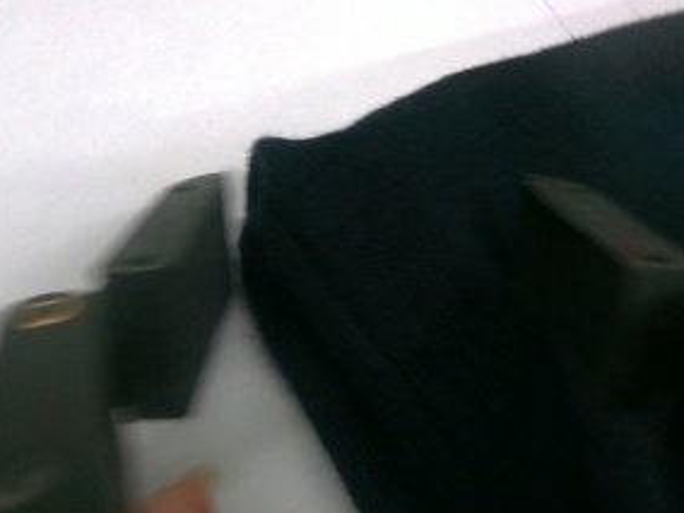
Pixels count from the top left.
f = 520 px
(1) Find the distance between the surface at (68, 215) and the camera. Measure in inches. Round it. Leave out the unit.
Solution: 4
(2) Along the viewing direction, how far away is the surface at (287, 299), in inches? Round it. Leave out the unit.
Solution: 4
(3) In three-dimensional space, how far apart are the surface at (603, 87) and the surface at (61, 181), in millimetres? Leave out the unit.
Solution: 123
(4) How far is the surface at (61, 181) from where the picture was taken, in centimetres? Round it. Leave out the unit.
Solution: 11
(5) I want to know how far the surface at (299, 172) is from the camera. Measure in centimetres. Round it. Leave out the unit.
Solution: 10
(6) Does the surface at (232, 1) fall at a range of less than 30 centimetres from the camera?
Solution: Yes.
